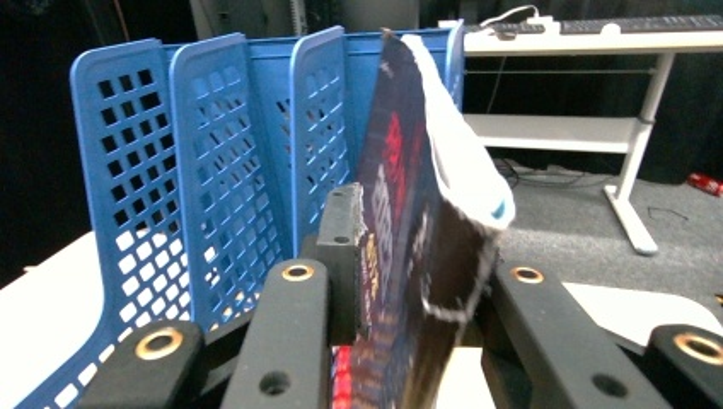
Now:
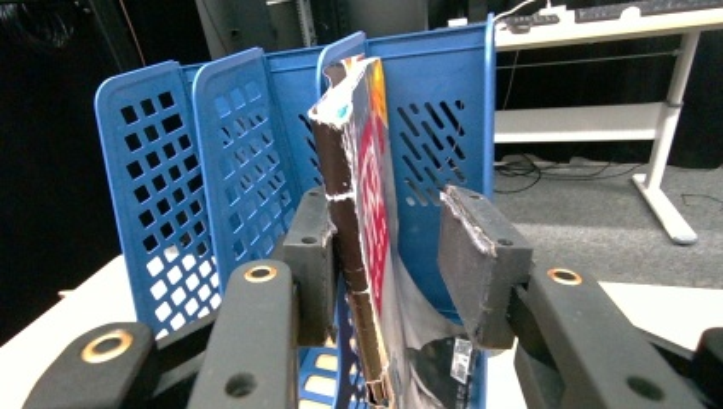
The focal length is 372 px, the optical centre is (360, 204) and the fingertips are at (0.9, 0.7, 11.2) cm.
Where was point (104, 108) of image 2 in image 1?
[81, 80]
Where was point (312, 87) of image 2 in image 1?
[288, 76]
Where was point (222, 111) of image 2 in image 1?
[200, 92]
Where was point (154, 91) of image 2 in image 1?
[133, 67]
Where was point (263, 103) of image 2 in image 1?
[241, 87]
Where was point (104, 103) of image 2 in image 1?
[81, 75]
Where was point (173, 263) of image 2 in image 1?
[143, 239]
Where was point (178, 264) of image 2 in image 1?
[148, 241]
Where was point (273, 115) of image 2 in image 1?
[251, 100]
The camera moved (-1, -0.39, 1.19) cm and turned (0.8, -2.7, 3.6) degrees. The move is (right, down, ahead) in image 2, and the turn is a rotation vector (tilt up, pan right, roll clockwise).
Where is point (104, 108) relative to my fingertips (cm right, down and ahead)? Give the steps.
In image 1: (81, 80)
Lens distortion: small
Without the rotation = (81, 80) rotated by (-0.8, 2.7, -3.6) degrees = (102, 106)
Shift in x = 102 - 104 = -2 px, too small to triangulate
Estimated depth ≈ 25.3 cm
Right of the camera ≈ -17.6 cm
Down from the camera ≈ -6.6 cm
From the fingertips = (right, down, depth) - fingertips = (-17.6, -6.6, 25.3) - (0.9, 0.7, 11.2) = (-18.5, -7.3, 14.1) cm
Between the fingers? no
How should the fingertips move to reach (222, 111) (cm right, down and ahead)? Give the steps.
In image 1: (200, 92)
Lens distortion: small
Without the rotation = (200, 92) rotated by (-0.8, 2.7, -3.6) degrees = (215, 109)
Shift in x = 215 - 222 = -7 px, too small to triangulate
Estimated depth ≈ 24.8 cm
Right of the camera = (x - centre x) * depth / focal length = (222 - 360) * 24.8 / 372 = -9.2 cm
Down from the camera = (y - centre y) * depth / focal length = (111 - 204) * 24.8 / 372 = -6.2 cm
From the fingertips = (right, down, depth) - fingertips = (-9.2, -6.2, 24.8) - (0.9, 0.7, 11.2) = (-10.1, -6.9, 13.6) cm
Between the fingers? no
